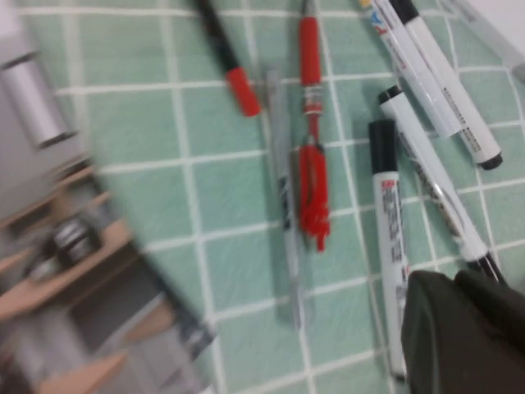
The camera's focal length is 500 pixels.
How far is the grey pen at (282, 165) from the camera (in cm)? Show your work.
Physical size ≈ 14.7 cm
Opposite edges: (272, 68), (301, 326)
Apparent size = √((301 - 272)² + (326 - 68)²) = 260 px
Depth = focal length · physical size / apparent size = 500 · 14.7 / 260 = 28.3 cm
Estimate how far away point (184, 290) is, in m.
0.26
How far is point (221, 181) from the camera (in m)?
0.27
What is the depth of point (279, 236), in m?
0.28
